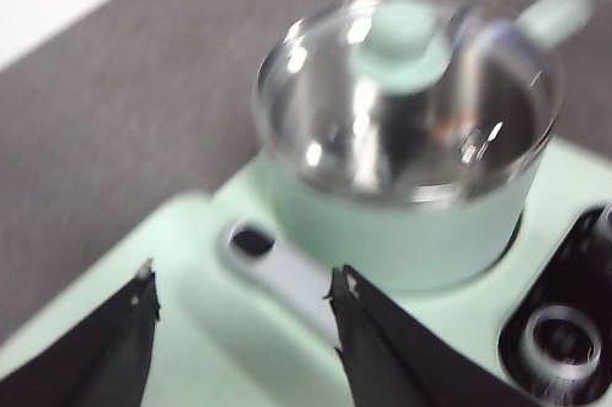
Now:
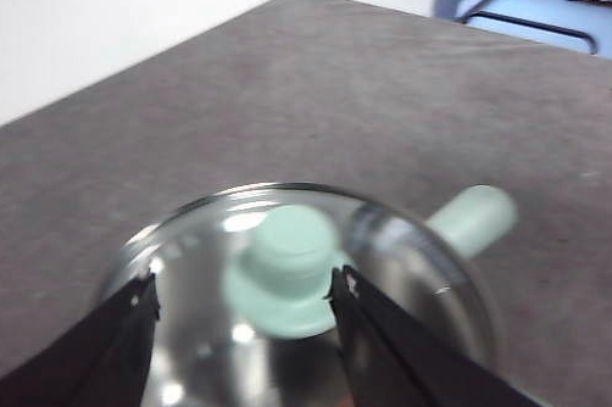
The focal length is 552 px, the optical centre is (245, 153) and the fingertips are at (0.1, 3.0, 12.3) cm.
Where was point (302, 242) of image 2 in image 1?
[411, 22]
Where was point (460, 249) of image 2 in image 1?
[540, 41]
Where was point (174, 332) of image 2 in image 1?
[312, 121]
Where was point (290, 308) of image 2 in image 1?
[405, 68]
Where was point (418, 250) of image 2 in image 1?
[504, 47]
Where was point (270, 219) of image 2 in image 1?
[384, 8]
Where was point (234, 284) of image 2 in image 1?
[361, 59]
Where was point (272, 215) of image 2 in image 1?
[385, 6]
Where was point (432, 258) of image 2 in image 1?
[516, 54]
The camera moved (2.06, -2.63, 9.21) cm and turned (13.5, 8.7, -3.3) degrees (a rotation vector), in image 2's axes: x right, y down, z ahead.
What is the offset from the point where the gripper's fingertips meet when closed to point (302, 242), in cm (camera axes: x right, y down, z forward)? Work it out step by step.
Match in image 1: (411, 22)
Lens distortion: small
Without the rotation = (411, 22) rotated by (-13.5, -8.7, 3.3) degrees = (323, 163)
Shift in y = 163 − 242 = -79 px
Pixels from centre = 163 − 153 = 10 px
Depth = (focal length × move down − pixels from centre × move ahead) ÷ shift = (552 × (-2.63) − 10 × 9.21) ÷ (-79) = (-1451.76 − 92.1) ÷ (-79) = -1543.86 ÷ (-79) = 19.5 cm
Right of the camera = (x − centre x) × depth ÷ focal length = (302 − 245) × 19.5 ÷ 552 = 2.0 cm
Down from the camera = (y − centre y) × depth ÷ focal length = (242 − 153) × 19.5 ÷ 552 = 3.1 cm
From the fingertips = (right, down, depth) − fingertips = (2.0, 3.1, 19.5) − (0.1, 3.0, 12.3) = (1.9, 0.1, 7.2) cm
Between the fingers? no
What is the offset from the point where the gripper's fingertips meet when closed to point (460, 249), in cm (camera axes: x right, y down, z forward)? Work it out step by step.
Match in image 1: (540, 41)
Lens distortion: small
Without the rotation = (540, 41) rotated by (-13.5, -8.7, 3.3) degrees = (438, 189)
Shift in y = 189 − 249 = -60 px
Pixels from centre = 189 − 153 = 36 px
Depth = (focal length × move down − pixels from centre × move ahead) ÷ shift = (552 × (-2.63) − 36 × 9.21) ÷ (-60) = (-1451.76 − 331.56) ÷ (-60) = -1783.32 ÷ (-60) = 29.7 cm
Right of the camera = (x − centre x) × depth ÷ focal length = (460 − 245) × 29.7 ÷ 552 = 11.6 cm
Down from the camera = (y − centre y) × depth ÷ focal length = (249 − 153) × 29.7 ÷ 552 = 5.2 cm
From the fingertips = (right, down, depth) − fingertips = (11.6, 5.2, 29.7) − (0.1, 3.0, 12.3) = (11.5, 2.2, 17.4) cm
Between the fingers? no
